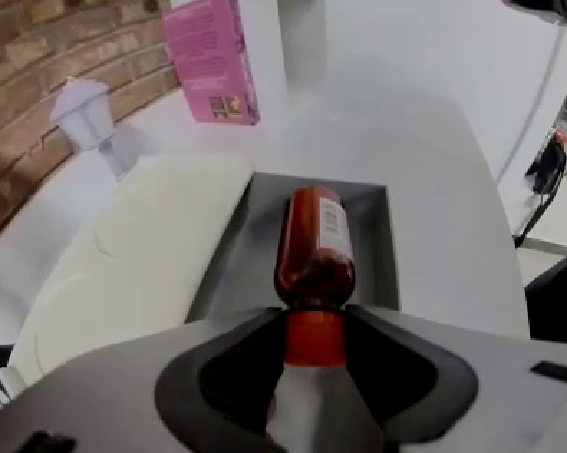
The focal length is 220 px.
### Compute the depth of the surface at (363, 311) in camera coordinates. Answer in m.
Around 0.099 m.

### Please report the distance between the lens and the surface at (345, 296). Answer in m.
Around 0.110 m.

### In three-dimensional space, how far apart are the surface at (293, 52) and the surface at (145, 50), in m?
Around 0.382 m.

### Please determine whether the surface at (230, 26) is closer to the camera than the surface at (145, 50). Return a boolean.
True

